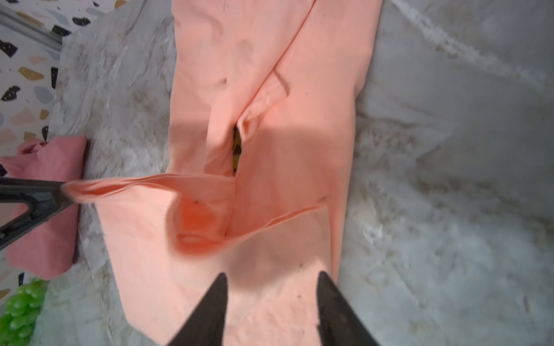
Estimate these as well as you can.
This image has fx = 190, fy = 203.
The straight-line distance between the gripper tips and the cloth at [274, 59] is 7.3 in.
